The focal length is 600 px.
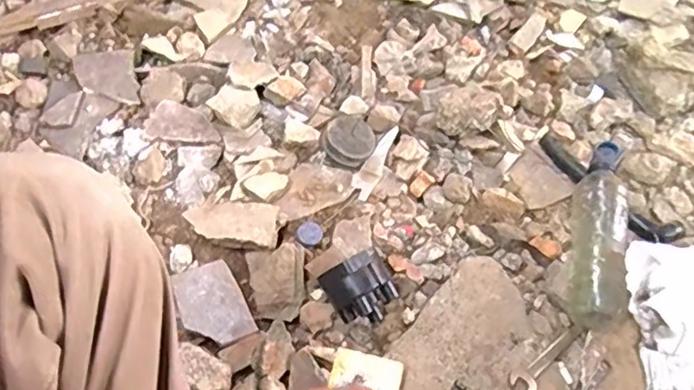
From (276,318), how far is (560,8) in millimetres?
659

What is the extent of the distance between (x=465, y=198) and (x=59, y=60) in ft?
1.843

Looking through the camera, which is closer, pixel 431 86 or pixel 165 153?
pixel 165 153

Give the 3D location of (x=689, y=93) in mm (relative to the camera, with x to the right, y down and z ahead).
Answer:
(469, -139, 817)

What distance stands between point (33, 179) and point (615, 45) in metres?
0.847

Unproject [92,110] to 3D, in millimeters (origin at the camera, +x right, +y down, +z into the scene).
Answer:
(-325, -108, 762)

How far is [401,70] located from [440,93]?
0.218ft

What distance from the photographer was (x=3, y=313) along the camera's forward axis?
259mm

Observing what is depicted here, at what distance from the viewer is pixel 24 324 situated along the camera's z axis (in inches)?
10.48

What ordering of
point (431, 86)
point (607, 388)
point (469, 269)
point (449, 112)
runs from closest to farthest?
point (607, 388), point (469, 269), point (449, 112), point (431, 86)

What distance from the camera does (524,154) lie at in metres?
0.791

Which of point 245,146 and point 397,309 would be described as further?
point 245,146

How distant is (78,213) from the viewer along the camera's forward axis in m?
0.292

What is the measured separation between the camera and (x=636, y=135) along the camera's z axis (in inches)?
31.87

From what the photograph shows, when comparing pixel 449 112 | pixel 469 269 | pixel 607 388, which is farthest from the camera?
pixel 449 112

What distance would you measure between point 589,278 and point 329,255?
291mm

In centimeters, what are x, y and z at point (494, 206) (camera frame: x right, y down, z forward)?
(18.7, 1.5, 75.7)

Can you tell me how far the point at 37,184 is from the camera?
0.916 feet

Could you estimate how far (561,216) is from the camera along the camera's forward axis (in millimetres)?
749

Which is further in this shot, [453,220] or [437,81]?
[437,81]

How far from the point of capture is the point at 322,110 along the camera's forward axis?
80.4 cm

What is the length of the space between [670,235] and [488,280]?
0.242 m

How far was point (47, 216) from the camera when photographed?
0.275 m
